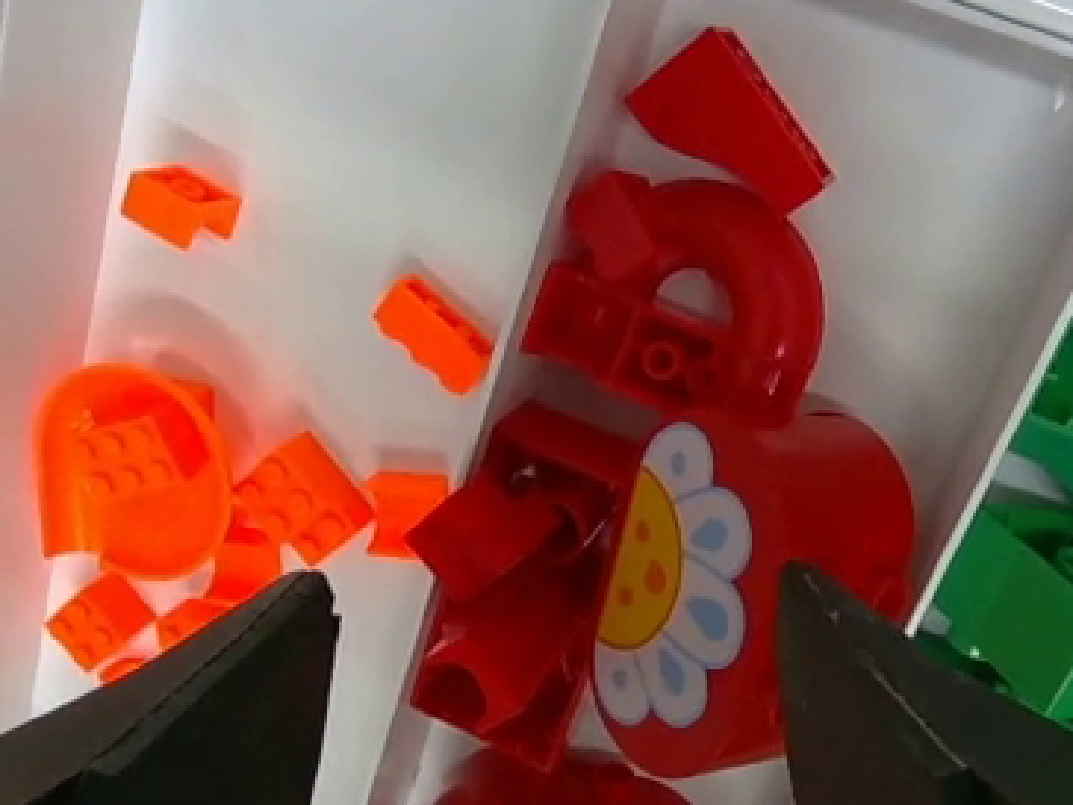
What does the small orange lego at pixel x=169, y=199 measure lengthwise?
Approx. 0.021 m

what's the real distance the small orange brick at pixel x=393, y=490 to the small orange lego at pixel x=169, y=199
Approx. 0.072 m

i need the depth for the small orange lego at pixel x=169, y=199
Approx. 0.224 m

